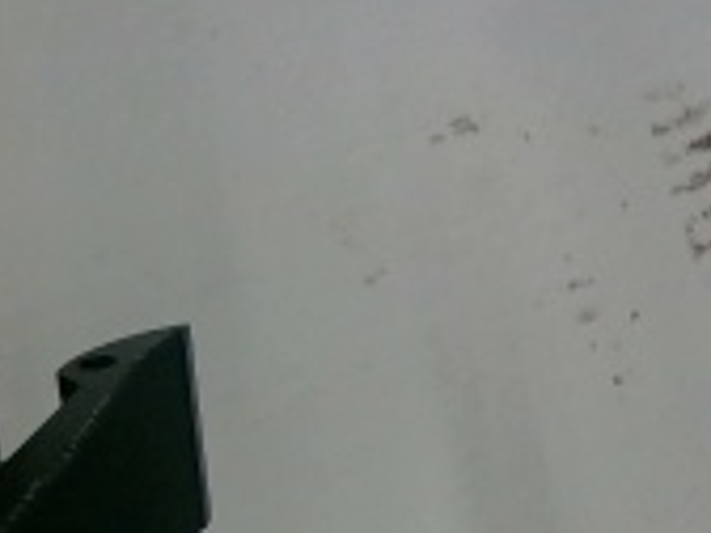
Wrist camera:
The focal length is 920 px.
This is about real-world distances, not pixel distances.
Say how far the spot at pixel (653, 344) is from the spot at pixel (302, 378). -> Just about 11.2 centimeters.
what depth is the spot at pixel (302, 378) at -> Close to 29.2 centimeters.
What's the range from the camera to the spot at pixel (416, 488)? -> Its depth is about 27.9 centimeters.
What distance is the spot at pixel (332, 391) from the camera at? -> 29.0 centimeters.
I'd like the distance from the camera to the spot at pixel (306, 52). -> Looks like 32.4 centimeters.
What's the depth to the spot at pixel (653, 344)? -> 28.4 centimeters from the camera.
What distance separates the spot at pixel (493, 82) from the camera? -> 31.5 centimeters, roughly.
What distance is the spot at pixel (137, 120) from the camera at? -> Somewhere near 32.2 centimeters.
